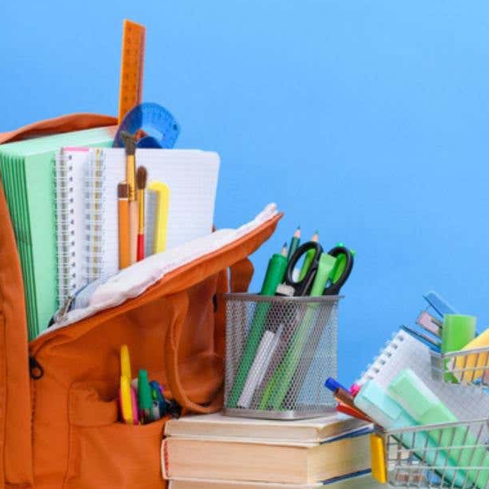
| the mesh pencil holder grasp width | 0.1 m |
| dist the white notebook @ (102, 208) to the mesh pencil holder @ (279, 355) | 0.2 m |
